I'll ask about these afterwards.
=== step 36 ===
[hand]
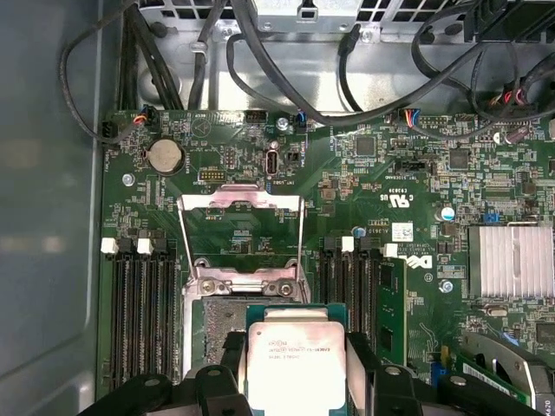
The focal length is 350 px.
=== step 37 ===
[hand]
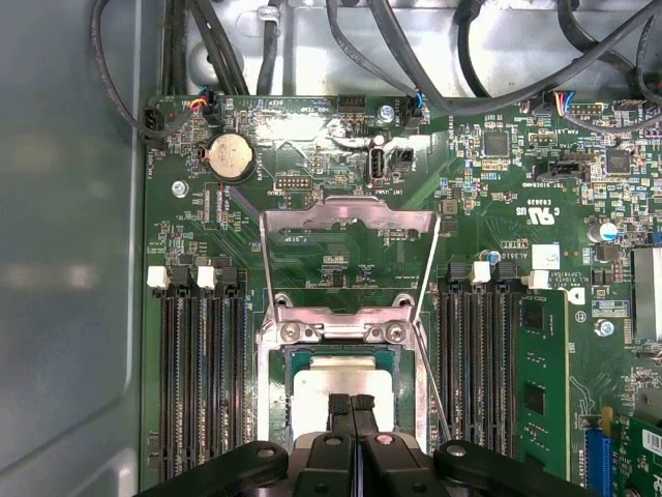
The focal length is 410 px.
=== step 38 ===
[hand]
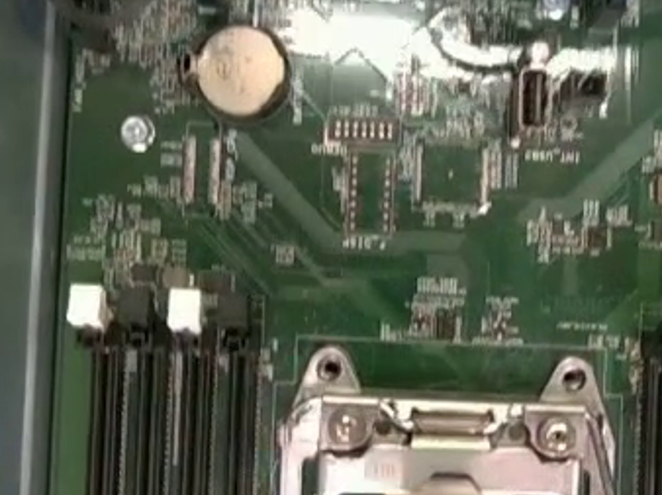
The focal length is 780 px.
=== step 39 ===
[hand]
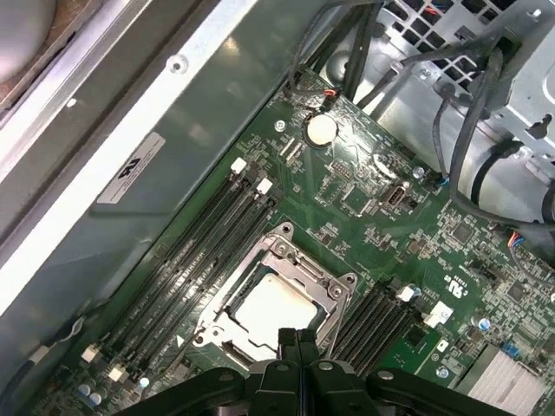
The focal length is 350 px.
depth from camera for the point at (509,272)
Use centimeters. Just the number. 24.2
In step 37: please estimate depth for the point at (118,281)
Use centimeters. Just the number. 16.9
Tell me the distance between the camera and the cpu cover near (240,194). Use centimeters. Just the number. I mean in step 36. 20.5
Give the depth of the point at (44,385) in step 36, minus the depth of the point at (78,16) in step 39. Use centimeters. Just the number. -7.8
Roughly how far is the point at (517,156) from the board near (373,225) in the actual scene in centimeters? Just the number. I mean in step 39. 12.6
